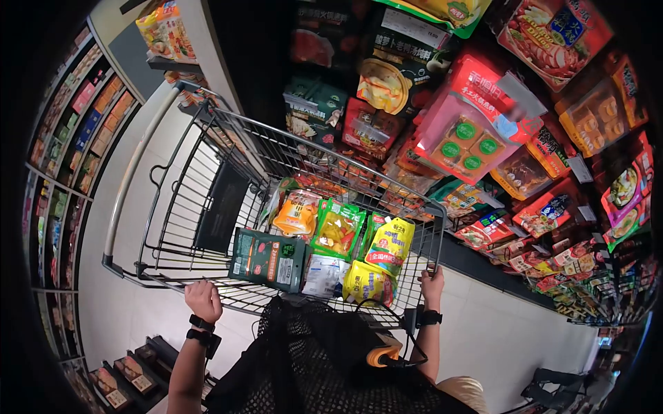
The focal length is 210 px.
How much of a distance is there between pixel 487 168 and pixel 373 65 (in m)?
0.340

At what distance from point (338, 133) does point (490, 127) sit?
1.846ft

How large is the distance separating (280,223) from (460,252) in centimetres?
111.9

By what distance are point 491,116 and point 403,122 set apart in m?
0.302

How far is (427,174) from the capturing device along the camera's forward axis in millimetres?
621

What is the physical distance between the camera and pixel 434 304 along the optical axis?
448 millimetres

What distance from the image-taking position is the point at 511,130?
296 mm

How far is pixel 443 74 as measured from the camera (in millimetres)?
356

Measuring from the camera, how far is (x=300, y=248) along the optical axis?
0.702 m

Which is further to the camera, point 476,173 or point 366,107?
point 366,107

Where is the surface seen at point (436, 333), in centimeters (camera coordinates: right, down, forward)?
(21.3, 28.2, 40.2)

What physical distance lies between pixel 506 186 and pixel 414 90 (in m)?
0.357

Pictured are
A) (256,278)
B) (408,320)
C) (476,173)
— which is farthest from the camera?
(256,278)

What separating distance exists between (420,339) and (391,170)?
489 millimetres

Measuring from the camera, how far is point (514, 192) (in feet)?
1.503

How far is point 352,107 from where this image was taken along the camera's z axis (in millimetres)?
575

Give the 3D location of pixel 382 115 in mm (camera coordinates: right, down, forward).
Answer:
(108, -284, 568)

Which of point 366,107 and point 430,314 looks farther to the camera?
point 366,107

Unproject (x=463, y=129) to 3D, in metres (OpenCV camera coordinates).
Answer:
(0.226, -0.157, 0.337)

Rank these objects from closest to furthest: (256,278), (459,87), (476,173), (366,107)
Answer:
1. (459,87)
2. (476,173)
3. (366,107)
4. (256,278)

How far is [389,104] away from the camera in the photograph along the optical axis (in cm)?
45.0

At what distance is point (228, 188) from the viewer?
1.871ft

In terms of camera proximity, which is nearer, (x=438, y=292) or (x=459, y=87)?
(x=459, y=87)
